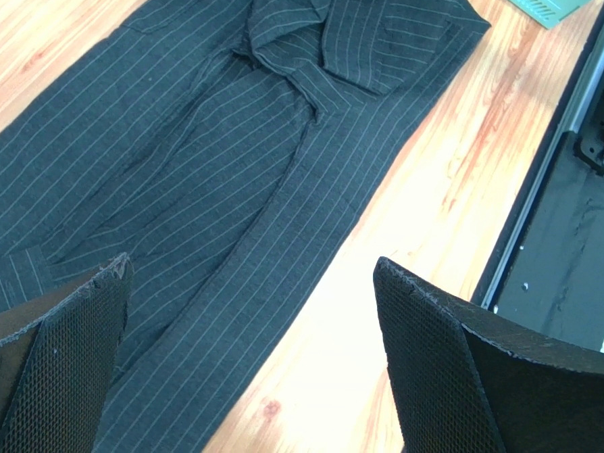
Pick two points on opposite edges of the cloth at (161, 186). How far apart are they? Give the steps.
True size: about 27.6 cm
Opposite edges: (59, 77), (291, 324)
Apparent size = sqrt((291 - 59)^2 + (324 - 77)^2) = 339 px
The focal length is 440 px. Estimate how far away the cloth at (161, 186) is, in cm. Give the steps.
Depth = focal length * true size / apparent size = 440 * 27.6 / 339 = 35.8 cm
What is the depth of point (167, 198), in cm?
36.0
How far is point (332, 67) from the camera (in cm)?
39.9
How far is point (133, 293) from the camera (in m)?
0.337
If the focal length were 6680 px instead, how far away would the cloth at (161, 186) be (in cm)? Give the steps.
Depth = focal length * true size / apparent size = 6680 * 27.6 / 339 = 543.9 cm
